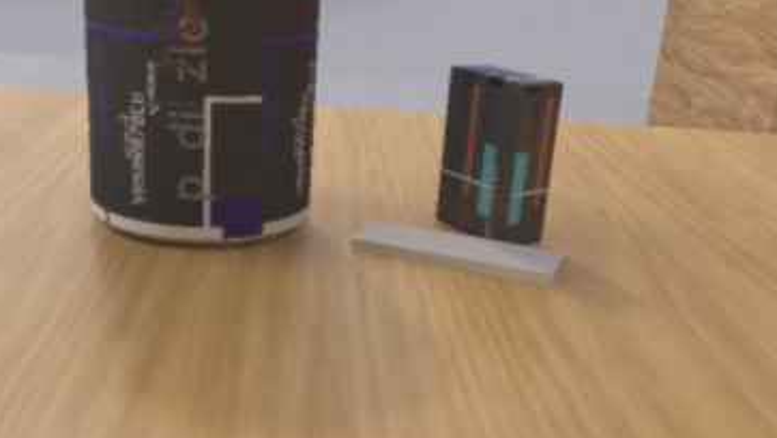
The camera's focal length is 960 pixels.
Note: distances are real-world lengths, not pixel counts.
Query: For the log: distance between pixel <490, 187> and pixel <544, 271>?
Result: 1.7 inches.
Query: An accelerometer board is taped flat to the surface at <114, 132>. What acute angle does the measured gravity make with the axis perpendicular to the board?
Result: 90 degrees.
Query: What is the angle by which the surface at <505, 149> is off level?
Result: 89 degrees.
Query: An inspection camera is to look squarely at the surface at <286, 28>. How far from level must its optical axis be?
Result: 0 degrees.
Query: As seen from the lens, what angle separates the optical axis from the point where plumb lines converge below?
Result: 73 degrees.
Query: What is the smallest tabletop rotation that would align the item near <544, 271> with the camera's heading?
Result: 72 degrees.
